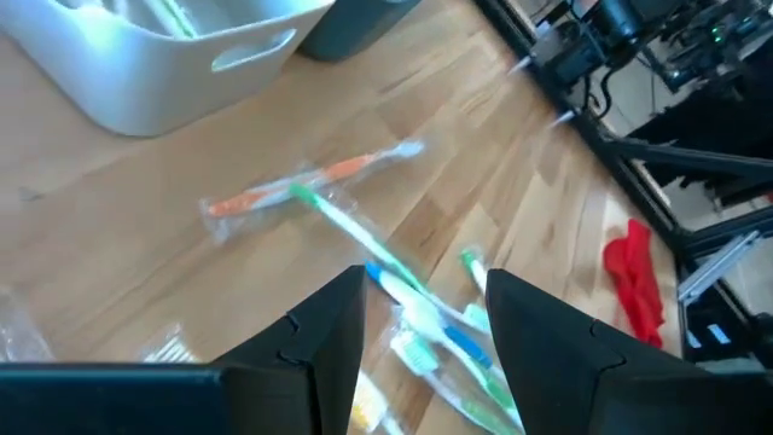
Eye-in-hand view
<question>Tell me the along-axis distance from the gripper's tips to the orange brush located at 308,180. A rough figure will do. Tell me briefly.</question>
<answer>Approx. 153 mm.</answer>
<question>quick check: the orange brush located at 308,180 left or right of the tool tip
Tell me briefly.</question>
<answer>My answer: left.</answer>
